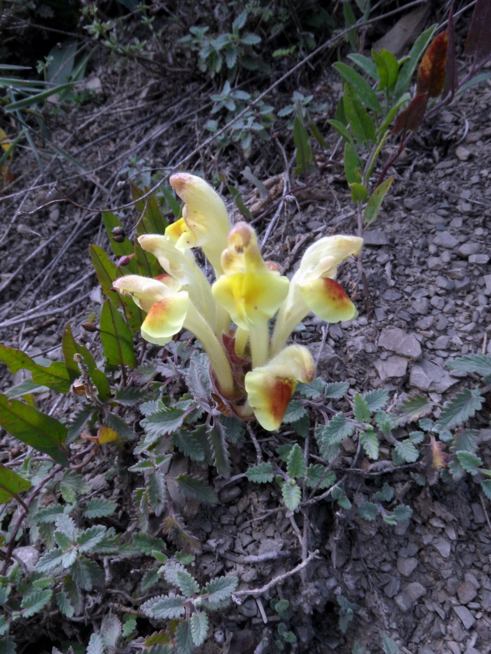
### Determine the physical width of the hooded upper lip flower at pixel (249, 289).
0.6 in

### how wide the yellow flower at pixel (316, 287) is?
0.6 in

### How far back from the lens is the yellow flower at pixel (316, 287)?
4.6 in

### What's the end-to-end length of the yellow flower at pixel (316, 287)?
1.2 in

